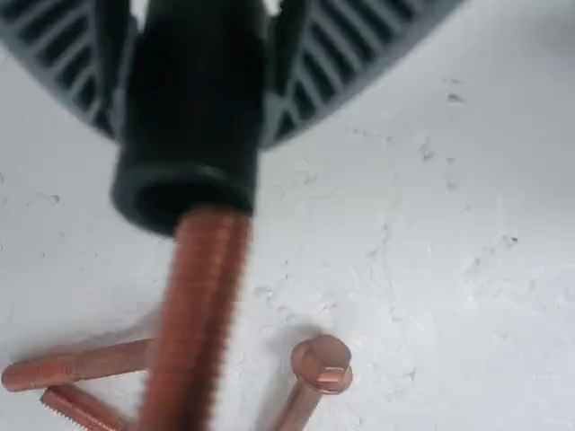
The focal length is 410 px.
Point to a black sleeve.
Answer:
(191, 135)

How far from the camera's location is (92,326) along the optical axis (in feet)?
0.643

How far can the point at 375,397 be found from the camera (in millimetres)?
192

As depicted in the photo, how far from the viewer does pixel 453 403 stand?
0.190 m

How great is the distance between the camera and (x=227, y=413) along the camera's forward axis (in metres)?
0.195

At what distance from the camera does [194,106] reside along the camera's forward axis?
72 millimetres
